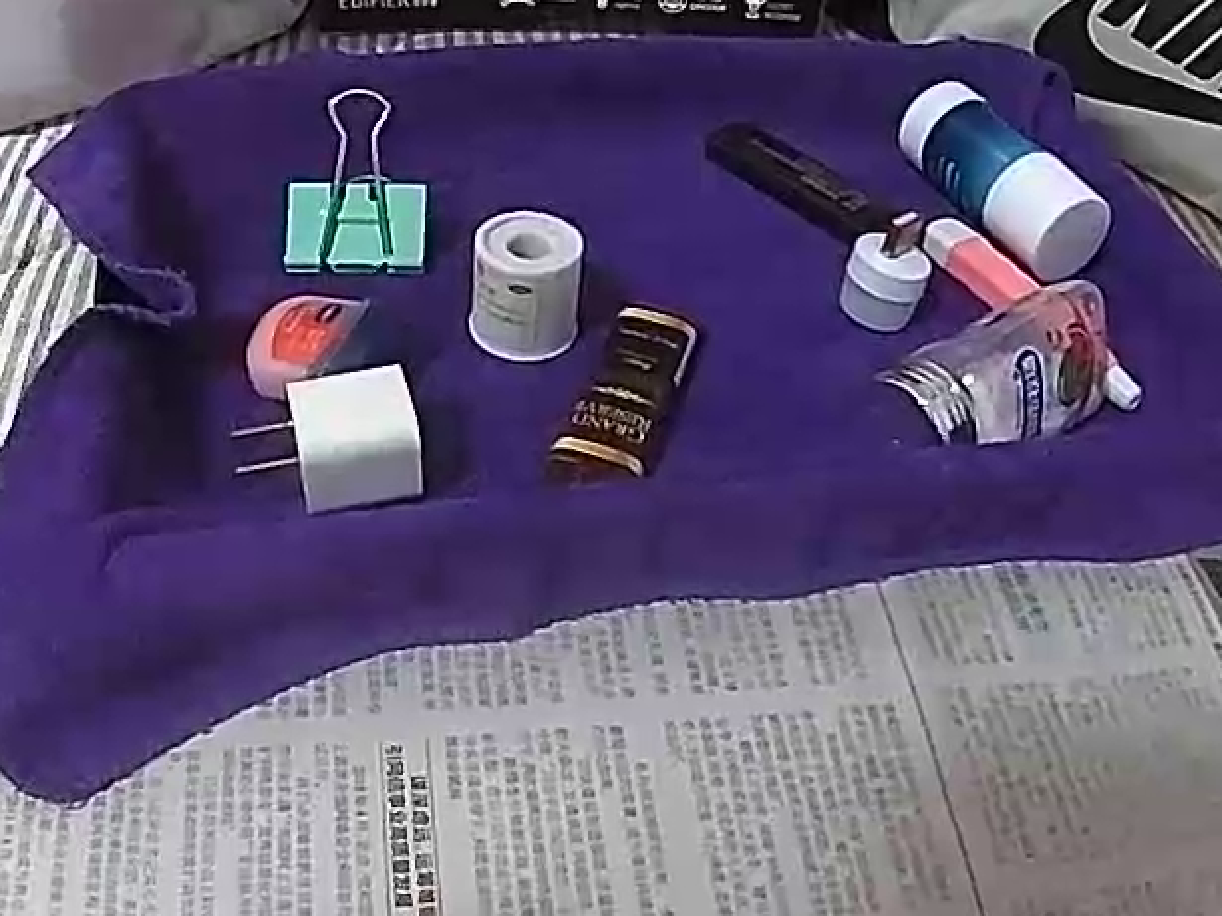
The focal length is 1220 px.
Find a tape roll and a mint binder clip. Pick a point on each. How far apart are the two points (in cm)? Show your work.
Tape roll: pixel (525, 283), depth ≈ 30.7 cm
Mint binder clip: pixel (356, 223), depth ≈ 34.5 cm
Difference in the image plane ≈ 5.7 cm
Depth difference = 34.5 - 30.7 = 3.8 cm
Total distance = √(difference in the image plane² + depth difference²) = √(5.7² + 3.8²) = 6.9 cm
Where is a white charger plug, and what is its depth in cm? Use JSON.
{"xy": [356, 438], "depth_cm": 27.7}
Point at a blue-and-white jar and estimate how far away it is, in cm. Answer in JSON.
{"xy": [1002, 173], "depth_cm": 35.1}
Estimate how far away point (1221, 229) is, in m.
0.404
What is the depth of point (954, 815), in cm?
25.4
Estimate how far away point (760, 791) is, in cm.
25.8
